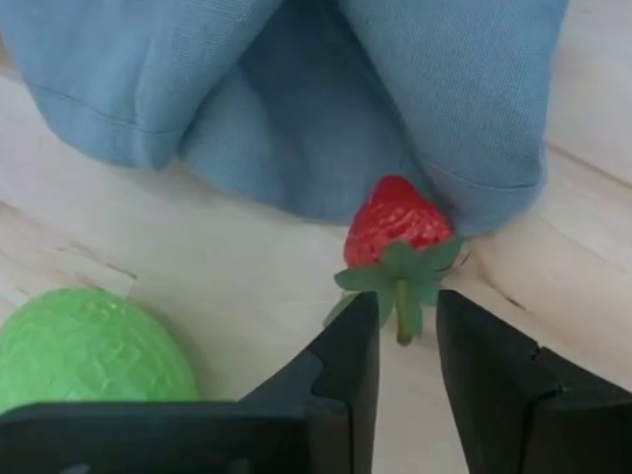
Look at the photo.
Of the strawberry near x=401, y=246 and the green fruit near x=81, y=349, the object with the larger distance to the gripper's fingertips is the green fruit.
from the camera's view, the green fruit near x=81, y=349 is, relative to the grey cloth near x=314, y=86, on the left.
Sliding the strawberry near x=401, y=246 over to the grey cloth near x=314, y=86 would move it in the image in this vertical direction: up.
